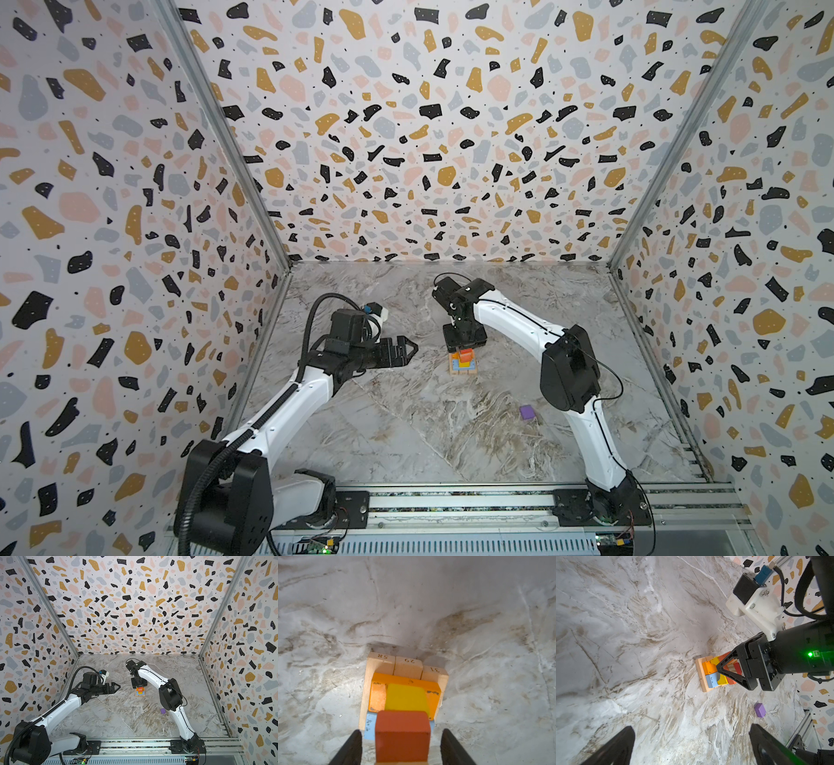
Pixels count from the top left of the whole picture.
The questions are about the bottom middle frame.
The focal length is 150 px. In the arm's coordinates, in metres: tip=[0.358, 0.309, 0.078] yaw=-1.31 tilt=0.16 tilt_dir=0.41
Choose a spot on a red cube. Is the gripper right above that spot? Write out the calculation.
Red cube: at (402, 737)
Going straight down, the gripper lands at: (400, 738)
Gap right in the picture ≈ 0.002 m
Gap up in the picture ≈ 0.015 m
Picture right, in the arm's axes = (cos(yaw), sin(yaw)) = (cos(-1.31), sin(-1.31)) = (0.258, -0.966)
Picture up, in the arm's axes = (-sin(yaw), cos(yaw)) = (0.966, 0.258)
Move = gap right * picture right + gap up * picture up = 0.002 * (0.258, -0.966) + 0.015 * (0.966, 0.258) = (0.015, 0.002) m
Goal = tip + move = (0.358, 0.309) + (0.015, 0.002) = (0.373, 0.311) m
Length of the move = sqrt(0.015^2 + 0.002^2) = 0.015 m
Lined up (within 0.02 m)? 0.015 < 0.02, so yes
